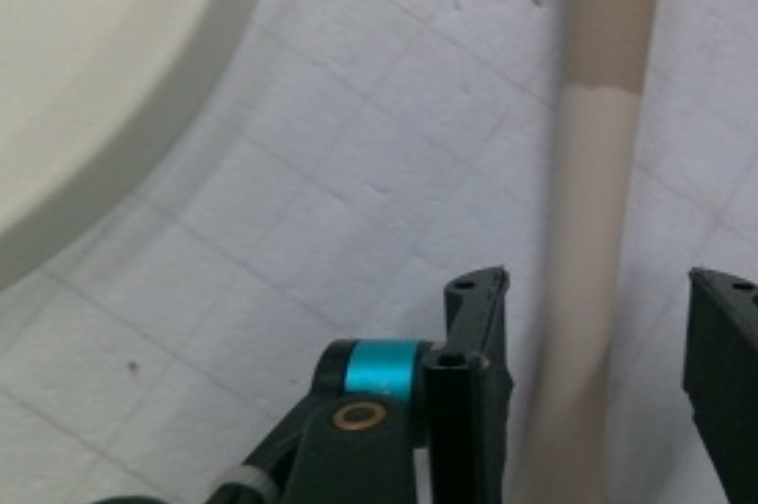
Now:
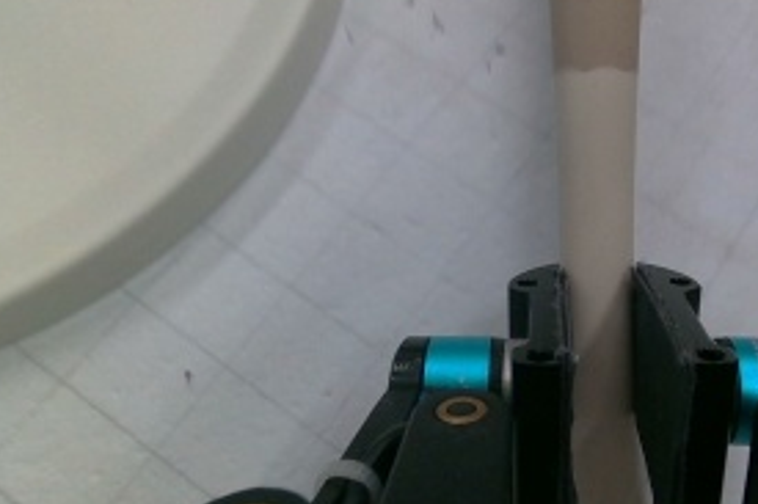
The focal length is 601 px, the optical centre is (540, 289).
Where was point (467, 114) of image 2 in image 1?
[434, 61]
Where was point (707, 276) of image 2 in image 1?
[697, 247]
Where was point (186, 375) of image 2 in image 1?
[130, 367]
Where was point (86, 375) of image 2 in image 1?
[11, 371]
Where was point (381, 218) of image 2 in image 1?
[342, 185]
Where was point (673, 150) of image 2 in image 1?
[662, 106]
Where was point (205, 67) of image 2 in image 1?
[116, 1]
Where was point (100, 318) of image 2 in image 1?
[20, 304]
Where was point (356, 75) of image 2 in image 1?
[303, 11]
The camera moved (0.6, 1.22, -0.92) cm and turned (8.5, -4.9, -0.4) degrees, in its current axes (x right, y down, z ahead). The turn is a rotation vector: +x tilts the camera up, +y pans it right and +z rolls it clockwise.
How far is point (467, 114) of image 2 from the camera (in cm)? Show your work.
Same point in image 1: (434, 61)
Lens distortion: small
Corrected for the turn = (434, 61) rotated by (-8.5, 4.9, 0.4) degrees = (491, 160)
Disparity in y = 160 - 114 = 46 px
Pixels from centre = 160 - 289 = -129 px
Depth = (focal length · move down - pixels from centre · move ahead) / disparity = (601 · 1.22 - (-129) · (-0.92)) / 46 = (733.22 - 118.68) / 46 = 614.54 / 46 = 13.4 cm
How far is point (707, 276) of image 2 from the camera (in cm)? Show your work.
Same point in image 1: (697, 247)
Lens distortion: small
Corrected for the turn = (697, 247) rotated by (-8.5, 4.9, 0.4) degrees = (754, 338)
Disparity in y = 338 - 276 = 62 px
Pixels from centre = 338 - 289 = 49 px
Depth = (focal length · move down - pixels from centre · move ahead) / disparity = (601 · 1.22 - 49 · (-0.92)) / 62 = (733.22 - (-45.08)) / 62 = 778.3 / 62 = 12.6 cm
